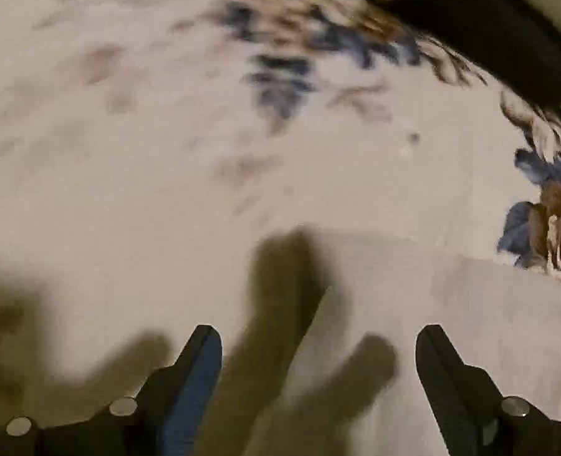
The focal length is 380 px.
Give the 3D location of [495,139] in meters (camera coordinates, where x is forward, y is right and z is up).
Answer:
(0.215, 0.140, 0.059)

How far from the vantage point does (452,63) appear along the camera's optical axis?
0.710 feet

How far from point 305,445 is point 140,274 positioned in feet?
0.29

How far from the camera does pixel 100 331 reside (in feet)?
0.42

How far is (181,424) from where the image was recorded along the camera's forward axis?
79 mm

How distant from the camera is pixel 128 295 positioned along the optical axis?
0.13 metres

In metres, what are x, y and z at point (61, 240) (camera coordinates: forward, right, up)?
(0.128, -0.084, -0.005)

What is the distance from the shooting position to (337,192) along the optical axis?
17.1cm

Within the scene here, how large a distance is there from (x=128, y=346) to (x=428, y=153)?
0.17 m

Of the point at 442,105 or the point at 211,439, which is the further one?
the point at 442,105

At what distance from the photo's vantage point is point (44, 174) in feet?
0.42

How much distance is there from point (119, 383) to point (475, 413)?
120mm

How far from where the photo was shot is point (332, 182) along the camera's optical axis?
0.17m

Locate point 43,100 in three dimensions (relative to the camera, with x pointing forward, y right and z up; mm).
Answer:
(132, -102, 54)

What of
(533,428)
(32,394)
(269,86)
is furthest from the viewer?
(269,86)

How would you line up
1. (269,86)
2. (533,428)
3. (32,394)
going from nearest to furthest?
(533,428), (32,394), (269,86)

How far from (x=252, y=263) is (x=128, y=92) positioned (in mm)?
89

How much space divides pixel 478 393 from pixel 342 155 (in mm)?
125

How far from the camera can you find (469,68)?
222 millimetres

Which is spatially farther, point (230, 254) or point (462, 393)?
point (230, 254)

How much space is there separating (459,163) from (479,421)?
16.6 centimetres

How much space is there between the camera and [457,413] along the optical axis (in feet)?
0.25

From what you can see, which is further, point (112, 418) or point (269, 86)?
point (269, 86)
